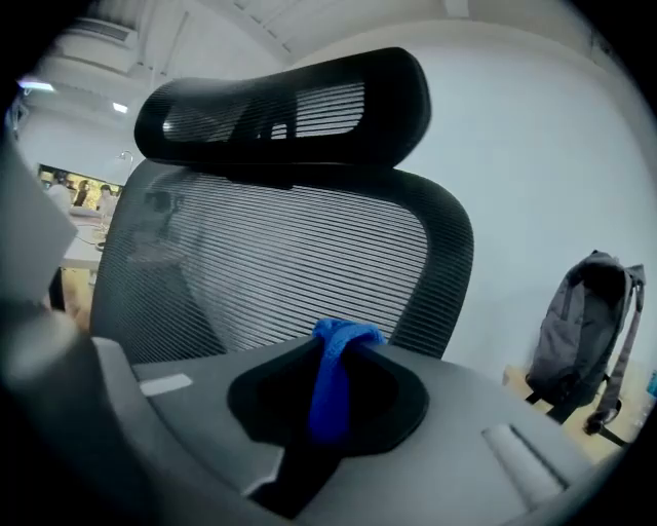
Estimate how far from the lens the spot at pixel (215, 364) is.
0.054m.

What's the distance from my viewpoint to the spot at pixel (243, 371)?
0.054m.

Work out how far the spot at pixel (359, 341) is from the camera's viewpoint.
0.099m.

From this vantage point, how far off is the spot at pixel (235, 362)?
0.060m.

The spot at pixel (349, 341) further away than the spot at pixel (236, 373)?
Yes.

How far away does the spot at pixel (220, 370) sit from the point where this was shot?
0.050m.

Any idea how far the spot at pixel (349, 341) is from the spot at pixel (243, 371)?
0.067m.

